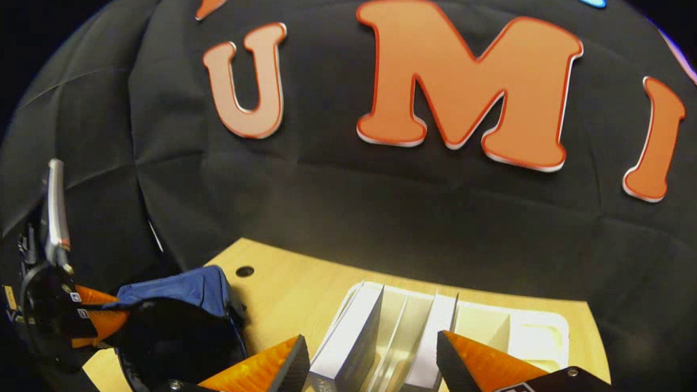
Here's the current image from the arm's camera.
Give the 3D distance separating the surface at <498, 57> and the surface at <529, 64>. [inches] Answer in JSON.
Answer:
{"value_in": 2.1}
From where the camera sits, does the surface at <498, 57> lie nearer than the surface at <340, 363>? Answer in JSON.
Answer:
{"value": false}
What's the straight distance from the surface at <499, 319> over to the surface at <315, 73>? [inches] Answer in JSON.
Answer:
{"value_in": 22.8}
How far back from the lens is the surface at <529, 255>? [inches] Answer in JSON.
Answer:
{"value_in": 17.9}
